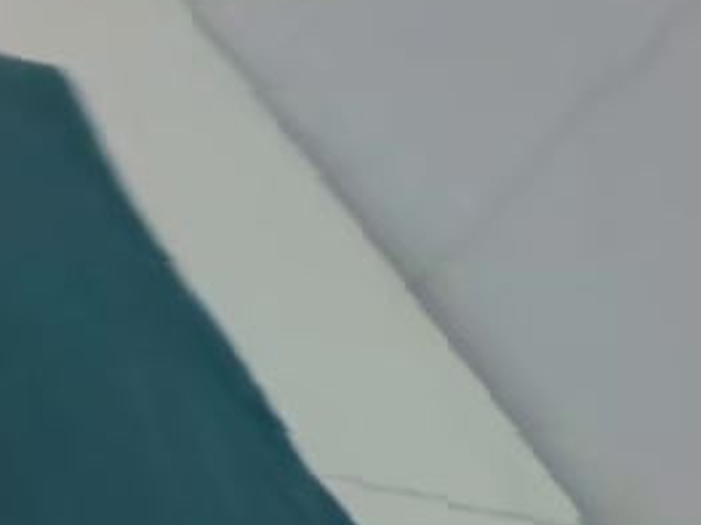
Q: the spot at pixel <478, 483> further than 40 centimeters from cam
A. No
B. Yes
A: B
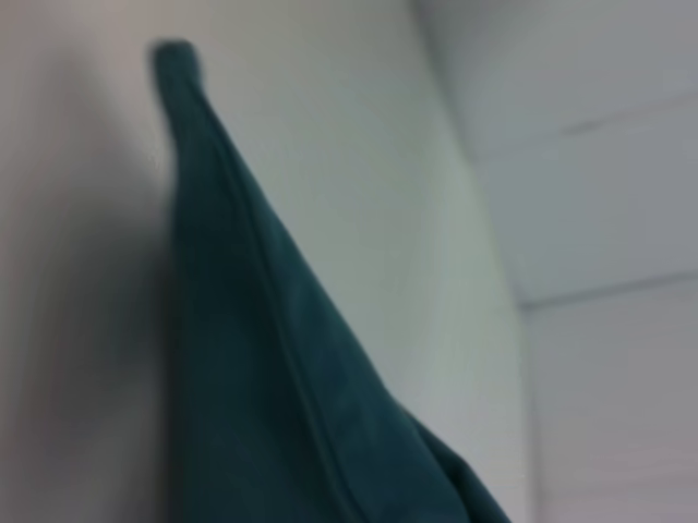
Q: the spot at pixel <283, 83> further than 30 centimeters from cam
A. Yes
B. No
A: A
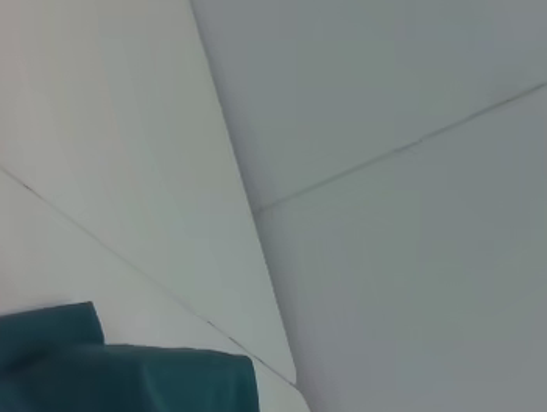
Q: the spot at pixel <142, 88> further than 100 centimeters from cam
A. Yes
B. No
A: B
